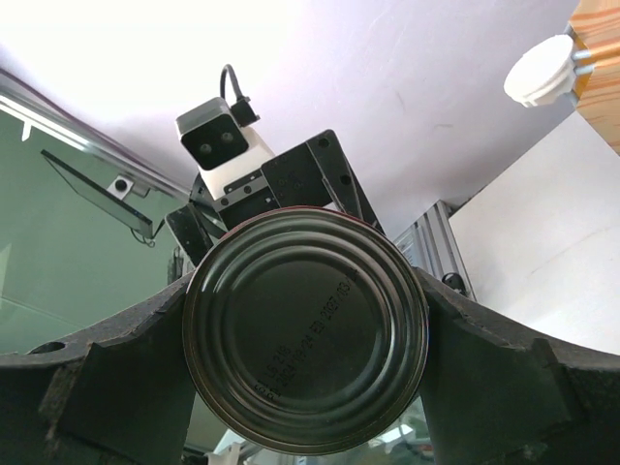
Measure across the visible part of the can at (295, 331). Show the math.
Actual span ≈ 6.8 cm
Endpoints: (183, 331), (427, 331)
Span in pixels = 427 − 183 = 244 px
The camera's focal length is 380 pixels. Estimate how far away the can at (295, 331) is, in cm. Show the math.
Depth = focal length × actual span / span in pixels = 380 × 6.8 / 244 = 10.6 cm
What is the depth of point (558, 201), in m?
0.538
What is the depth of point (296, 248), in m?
0.103
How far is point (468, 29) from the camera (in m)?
0.585
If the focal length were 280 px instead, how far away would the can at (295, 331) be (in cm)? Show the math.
Depth = focal length × actual span / span in pixels = 280 × 6.8 / 244 = 7.8 cm
